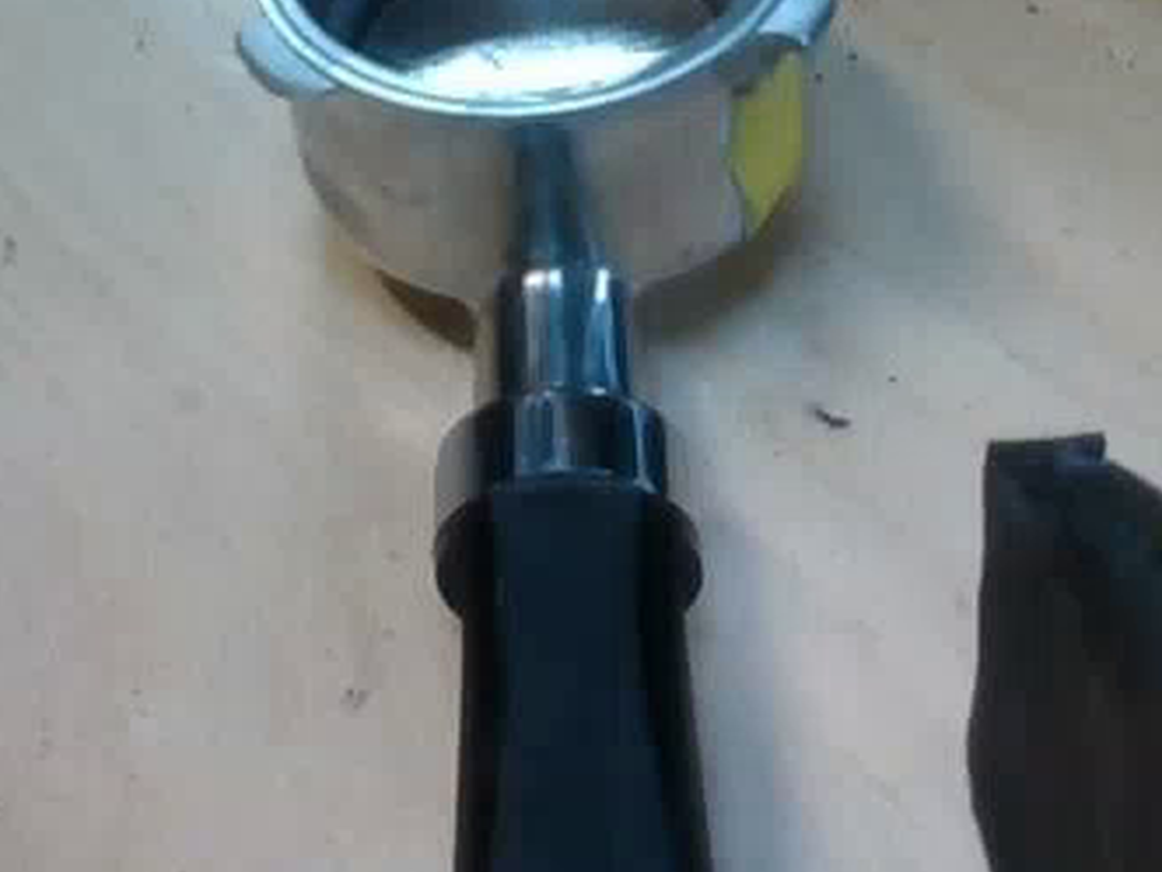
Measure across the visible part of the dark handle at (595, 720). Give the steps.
Real size ≈ 2.0 cm
Edges: (464, 724), (691, 718)
Size in pixels = √((691 - 464)² + (724 - 718)²) = 227 px
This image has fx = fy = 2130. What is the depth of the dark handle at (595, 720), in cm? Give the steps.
Distance from the camera = focal length · real size / size in pixels = 2130 · 2.0 / 227 = 18.8 cm
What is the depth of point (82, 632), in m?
0.223
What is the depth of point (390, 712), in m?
0.215
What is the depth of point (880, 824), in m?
0.205
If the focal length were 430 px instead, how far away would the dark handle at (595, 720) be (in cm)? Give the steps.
Distance from the camera = focal length · real size / size in pixels = 430 · 2.0 / 227 = 3.8 cm
